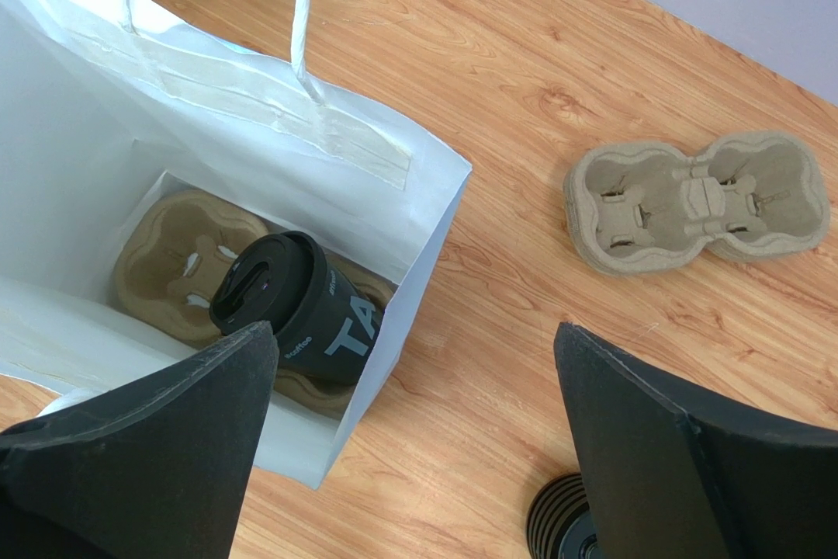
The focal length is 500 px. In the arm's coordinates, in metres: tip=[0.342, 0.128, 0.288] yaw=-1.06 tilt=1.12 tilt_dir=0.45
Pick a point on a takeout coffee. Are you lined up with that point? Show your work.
Takeout coffee: pixel (300, 304)
Going straight down, the gripper lands at: (409, 341)
Gap right in the image ≈ -0.054 m
Gap up in the image ≈ 0.036 m
Image right, in the arm's axes = (cos(yaw), sin(yaw)) = (cos(-1.06), sin(-1.06)) = (0.489, -0.872)
Image up, in the arm's axes = (-sin(yaw), cos(yaw)) = (0.872, 0.489)
Move = gap right · image right + gap up · image up = -0.054 · (0.489, -0.872) + 0.036 · (0.872, 0.489) = (0.005, 0.065) m
Target = tip + move = (0.342, 0.128) + (0.005, 0.065) = (0.347, 0.193) m
Length of the move = √(0.005² + 0.065²) = 0.065 m
Lined up (within 0.02 m)? 0.065 ≥ 0.02, so no
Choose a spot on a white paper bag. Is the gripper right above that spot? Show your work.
White paper bag: pixel (67, 140)
Going straight down, the gripper lands at: (409, 341)
Gap right in the image ≈ -0.181 m
Gap up in the image ≈ 0.120 m
Image right, in the arm's axes = (cos(yaw), sin(yaw)) = (cos(-1.06), sin(-1.06)) = (0.489, -0.872)
Image up, in the arm's axes = (-sin(yaw), cos(yaw)) = (0.872, 0.489)
Move = gap right · image right + gap up · image up = -0.181 · (0.489, -0.872) + 0.120 · (0.872, 0.489) = (0.016, 0.217) m
Target = tip + move = (0.342, 0.128) + (0.016, 0.217) = (0.358, 0.345) m
Length of the move = √(0.016² + 0.217²) = 0.218 m
Lined up (within 0.02 m)? 0.218 ≥ 0.02, so no
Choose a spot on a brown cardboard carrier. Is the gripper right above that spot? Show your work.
Brown cardboard carrier: pixel (177, 256)
Going straight down, the gripper lands at: (409, 341)
Gap right in the image ≈ -0.168 m
Gap up in the image ≈ 0.093 m
Image right, in the arm's axes = (cos(yaw), sin(yaw)) = (cos(-1.06), sin(-1.06)) = (0.489, -0.872)
Image up, in the arm's axes = (-sin(yaw), cos(yaw)) = (0.872, 0.489)
Move = gap right · image right + gap up · image up = -0.168 · (0.489, -0.872) + 0.093 · (0.872, 0.489) = (-0.001, 0.192) m
Target = tip + move = (0.342, 0.128) + (-0.001, 0.192) = (0.341, 0.320) m
Length of the move = √((-0.001)² + 0.192²) = 0.192 m
Lined up (within 0.02 m)? 0.192 ≥ 0.02, so no
